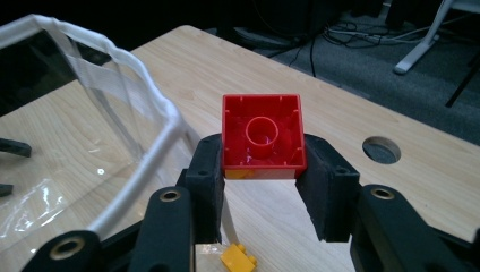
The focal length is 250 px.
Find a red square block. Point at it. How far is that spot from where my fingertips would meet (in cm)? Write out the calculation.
Where the fingertips would meet: at (259, 150), depth ≈ 11.2 cm
Red square block: at (262, 125), depth ≈ 10.0 cm
Ahead = object depth - fingertip depth = 10.0 - 11.2 = -1.2 cm
Right of the fingertips ≈ 0.0 cm
Down from the fingertips ≈ -1.1 cm
Straight-line distance = √(ahead² + right² + down²) = √((-1.2)² + 0.0² + (-1.1)²) = 1.6 cm
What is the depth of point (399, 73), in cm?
144.8
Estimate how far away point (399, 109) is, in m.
1.27
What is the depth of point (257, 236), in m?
0.28
